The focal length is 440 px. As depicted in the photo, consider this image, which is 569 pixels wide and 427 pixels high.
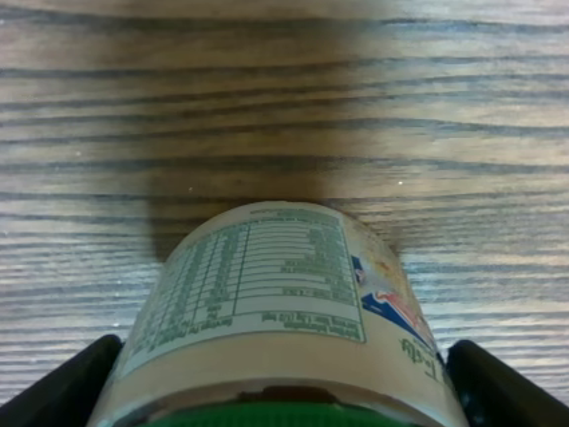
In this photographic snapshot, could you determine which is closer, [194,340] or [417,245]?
[194,340]

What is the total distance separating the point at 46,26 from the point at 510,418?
0.379 ft

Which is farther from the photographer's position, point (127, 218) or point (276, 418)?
point (127, 218)

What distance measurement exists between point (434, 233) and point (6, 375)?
0.133m

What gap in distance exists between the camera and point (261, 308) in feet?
0.255

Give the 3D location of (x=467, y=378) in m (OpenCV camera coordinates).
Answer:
(0.036, 0.032, 0.083)

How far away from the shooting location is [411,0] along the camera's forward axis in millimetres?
89

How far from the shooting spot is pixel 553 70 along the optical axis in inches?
3.70

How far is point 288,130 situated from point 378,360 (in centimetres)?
5.5

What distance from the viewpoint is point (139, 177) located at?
0.107m

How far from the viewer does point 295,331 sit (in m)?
0.073

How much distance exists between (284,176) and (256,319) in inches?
1.62

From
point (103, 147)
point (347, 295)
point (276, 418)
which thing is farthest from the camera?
point (103, 147)

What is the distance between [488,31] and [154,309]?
0.092 metres

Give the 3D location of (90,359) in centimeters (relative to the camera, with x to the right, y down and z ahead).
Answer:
(-3.6, 2.7, 8.2)

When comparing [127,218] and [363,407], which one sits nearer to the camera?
[363,407]

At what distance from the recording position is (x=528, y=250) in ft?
0.375

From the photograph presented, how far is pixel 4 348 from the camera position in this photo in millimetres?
130

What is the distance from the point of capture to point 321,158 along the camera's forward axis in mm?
104

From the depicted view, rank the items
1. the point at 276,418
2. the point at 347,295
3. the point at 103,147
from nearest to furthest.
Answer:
the point at 276,418 < the point at 347,295 < the point at 103,147

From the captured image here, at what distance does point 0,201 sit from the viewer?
4.31 inches

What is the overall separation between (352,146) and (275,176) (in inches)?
0.79

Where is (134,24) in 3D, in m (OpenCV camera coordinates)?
(-0.032, -0.040, 0.092)
